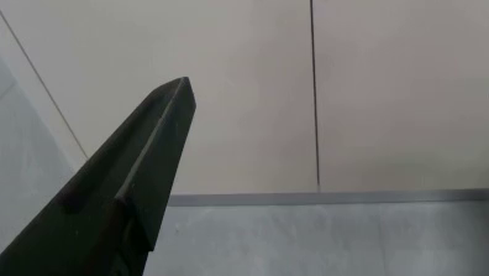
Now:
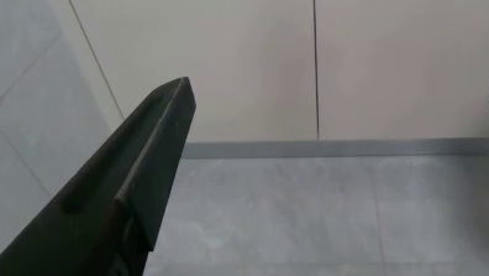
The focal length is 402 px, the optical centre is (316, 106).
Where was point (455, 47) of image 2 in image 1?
[478, 95]
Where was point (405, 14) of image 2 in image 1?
[422, 60]
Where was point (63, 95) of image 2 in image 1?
[16, 158]
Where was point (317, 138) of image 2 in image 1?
[318, 189]
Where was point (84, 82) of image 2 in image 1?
[45, 136]
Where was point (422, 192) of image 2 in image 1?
[437, 247]
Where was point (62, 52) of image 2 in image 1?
[14, 107]
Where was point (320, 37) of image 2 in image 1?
[320, 86]
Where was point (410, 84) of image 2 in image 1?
[425, 134]
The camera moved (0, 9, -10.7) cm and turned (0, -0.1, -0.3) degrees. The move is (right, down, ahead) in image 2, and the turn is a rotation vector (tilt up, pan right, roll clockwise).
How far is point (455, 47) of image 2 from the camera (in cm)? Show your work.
Match in image 1: (478, 95)
Lens distortion: small
With the camera's turn undone = (478, 95) rotated by (0, 0.1, 0.3) degrees = (479, 96)
Shift in y = 96 − 47 = 49 px
Pixels from centre = 96 − 106 = -10 px
Depth = (focal length × move down − pixels from centre × move ahead) / shift = (402 × 9 − (-10) × (-10.7)) / 49 = (3618 − 107) / 49 = 3511 / 49 = 71.7 cm
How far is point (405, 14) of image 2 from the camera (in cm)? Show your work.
Match in image 1: (422, 60)
Lens distortion: small
With the camera's turn undone = (422, 60) rotated by (0, 0.1, 0.3) degrees = (423, 61)
Shift in y = 61 − 14 = 47 px
Pixels from centre = 61 − 106 = -45 px
Depth = (focal length × move down − pixels from centre × move ahead) / shift = (402 × 9 − (-45) × (-10.7)) / 47 = (3618 − 481.5) / 47 = 3136.5 / 47 = 66.7 cm
